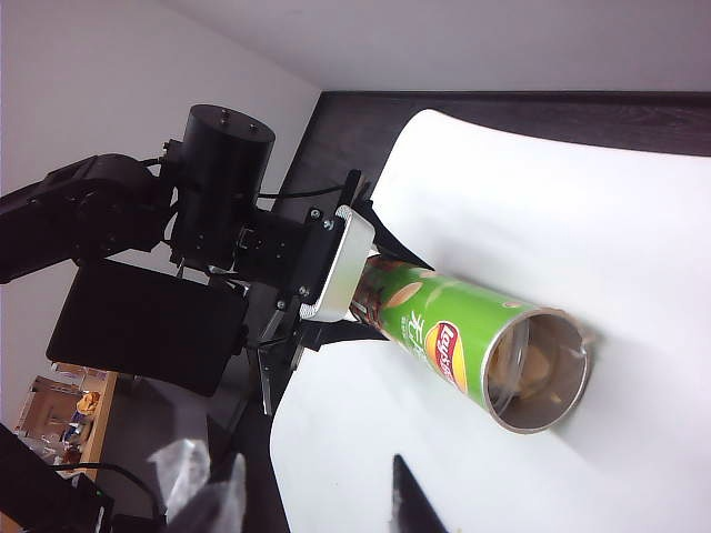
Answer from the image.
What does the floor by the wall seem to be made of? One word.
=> Wood
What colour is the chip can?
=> Mostly green
Depth estimate for the spot near <446, 334>, please. (Unit: m) Answer in a sentence.
=> From where the picture was taken, the spot near <446, 334> is about 0.30 m away.
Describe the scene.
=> A black robot arm with a gripper is holding one end of a Lay's can that lies on its side on a white surface. The can's open end faces the camera, and there are chips inside. Pale walls and a dark floor are behind it, with a cluttered wooden shelf or table at the lower left.
